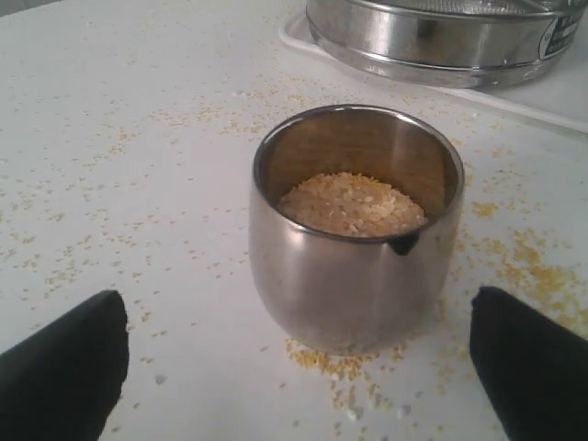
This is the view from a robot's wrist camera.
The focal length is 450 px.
Suppose the image is mirrored so that its left and right trade places. Is the tray located at (554, 98) then on the right or left side? Left
Moving the tray located at (554, 98) the least distance sideways to touch a side border, which border, left or right, would it touch? Right
